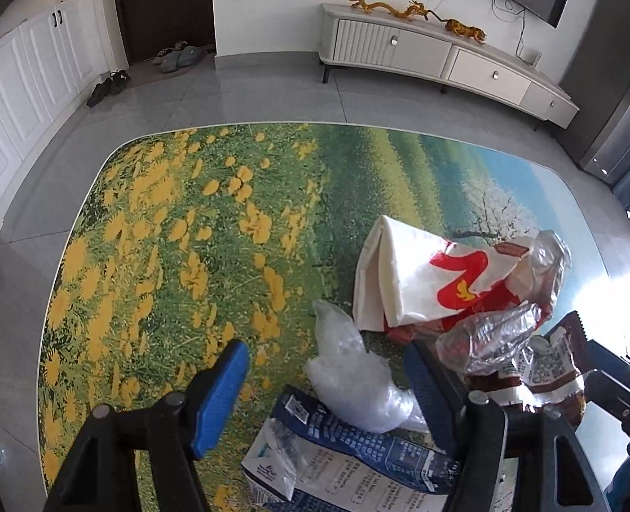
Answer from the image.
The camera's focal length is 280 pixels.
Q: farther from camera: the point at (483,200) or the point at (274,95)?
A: the point at (274,95)
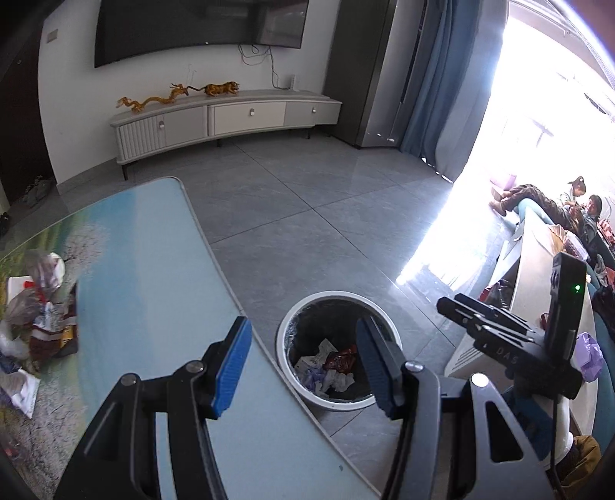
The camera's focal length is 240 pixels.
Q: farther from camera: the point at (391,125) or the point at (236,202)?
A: the point at (391,125)
